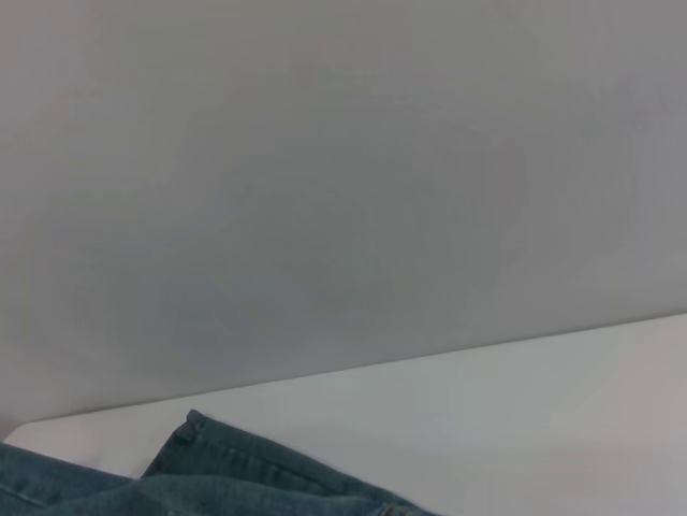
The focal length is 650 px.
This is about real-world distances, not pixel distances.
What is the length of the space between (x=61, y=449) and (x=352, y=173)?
0.523 m

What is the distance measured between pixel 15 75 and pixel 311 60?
0.647ft

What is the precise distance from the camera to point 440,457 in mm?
393

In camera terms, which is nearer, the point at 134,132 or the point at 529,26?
the point at 529,26

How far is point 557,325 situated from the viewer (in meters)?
0.411

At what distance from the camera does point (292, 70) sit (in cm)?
33.7

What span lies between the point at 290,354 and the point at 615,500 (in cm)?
27.7

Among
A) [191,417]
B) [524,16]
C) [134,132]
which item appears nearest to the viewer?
[524,16]

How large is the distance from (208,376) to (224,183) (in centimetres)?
24.7

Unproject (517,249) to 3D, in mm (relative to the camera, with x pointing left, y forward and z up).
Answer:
(-97, 380, 5)

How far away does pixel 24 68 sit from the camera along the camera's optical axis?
0.393 meters

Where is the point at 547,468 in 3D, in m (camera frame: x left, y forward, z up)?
(-0.105, 0.349, -0.111)

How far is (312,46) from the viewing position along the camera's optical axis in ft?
1.064

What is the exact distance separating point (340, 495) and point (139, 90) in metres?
0.270

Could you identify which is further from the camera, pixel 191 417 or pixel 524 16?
pixel 191 417

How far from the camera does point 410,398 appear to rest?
447 millimetres

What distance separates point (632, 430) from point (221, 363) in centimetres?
34.9

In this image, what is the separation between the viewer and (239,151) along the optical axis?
387mm

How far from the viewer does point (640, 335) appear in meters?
0.377

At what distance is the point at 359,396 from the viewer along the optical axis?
482 mm

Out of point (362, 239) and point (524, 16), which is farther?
point (362, 239)

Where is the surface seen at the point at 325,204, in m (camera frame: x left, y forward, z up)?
(0.015, 0.398, 0.033)

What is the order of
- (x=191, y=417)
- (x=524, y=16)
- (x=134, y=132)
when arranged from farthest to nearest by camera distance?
(x=191, y=417) → (x=134, y=132) → (x=524, y=16)
